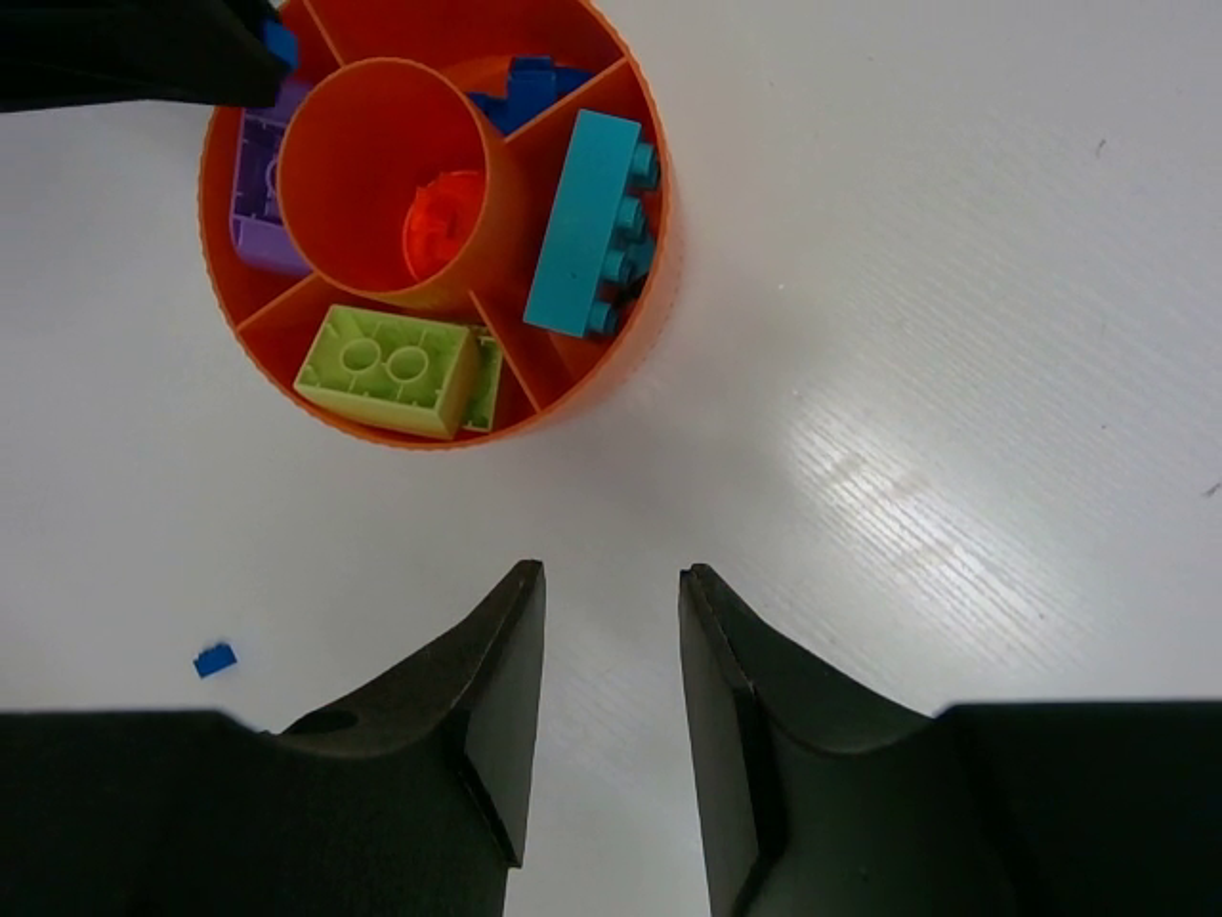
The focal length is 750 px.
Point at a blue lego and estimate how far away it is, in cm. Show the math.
Position in the image: (596, 243)
Endpoints: (575, 334), (631, 122)
Span in the image = sqrt((631 - 575)^2 + (334 - 122)^2) = 219 px
True span: about 6.3 cm
Distance = focal length * true span / span in the image = 750 * 6.3 / 219 = 21.6 cm
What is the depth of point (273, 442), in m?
0.34
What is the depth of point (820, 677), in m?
0.09
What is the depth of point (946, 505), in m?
0.29
